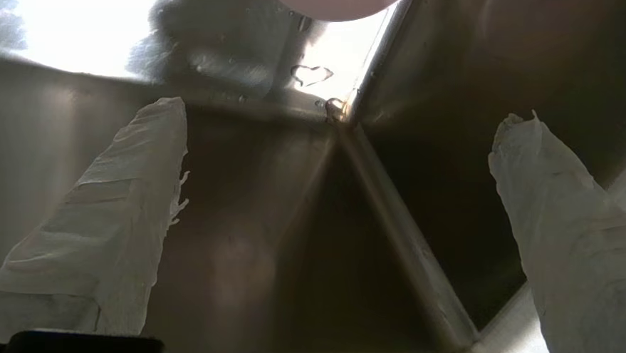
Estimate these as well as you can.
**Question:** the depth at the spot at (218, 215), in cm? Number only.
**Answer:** 27.4

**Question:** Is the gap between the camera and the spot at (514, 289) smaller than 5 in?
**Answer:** no

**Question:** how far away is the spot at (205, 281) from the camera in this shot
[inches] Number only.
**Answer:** 9.5

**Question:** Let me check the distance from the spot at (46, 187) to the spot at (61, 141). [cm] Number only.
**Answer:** 3.7

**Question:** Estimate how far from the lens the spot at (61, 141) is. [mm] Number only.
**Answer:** 269

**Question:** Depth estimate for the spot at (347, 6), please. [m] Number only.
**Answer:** 0.292

